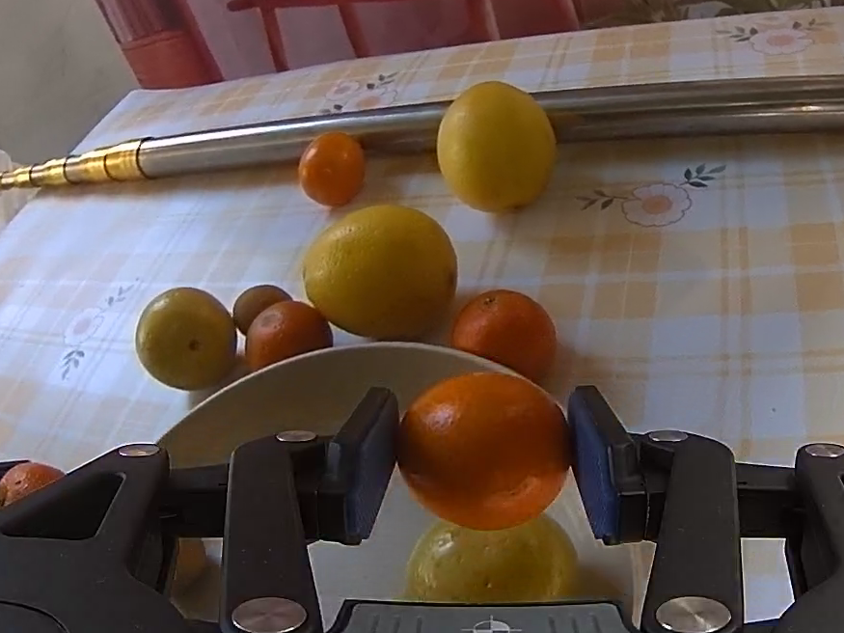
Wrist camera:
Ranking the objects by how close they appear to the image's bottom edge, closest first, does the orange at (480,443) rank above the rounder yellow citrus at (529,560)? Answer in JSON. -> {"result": "no"}
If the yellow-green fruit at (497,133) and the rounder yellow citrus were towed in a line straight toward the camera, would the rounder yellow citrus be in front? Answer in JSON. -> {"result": "yes"}
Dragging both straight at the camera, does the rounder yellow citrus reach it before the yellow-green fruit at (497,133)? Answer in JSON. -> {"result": "yes"}
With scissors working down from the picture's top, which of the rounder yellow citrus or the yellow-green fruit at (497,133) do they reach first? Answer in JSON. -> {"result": "the yellow-green fruit"}
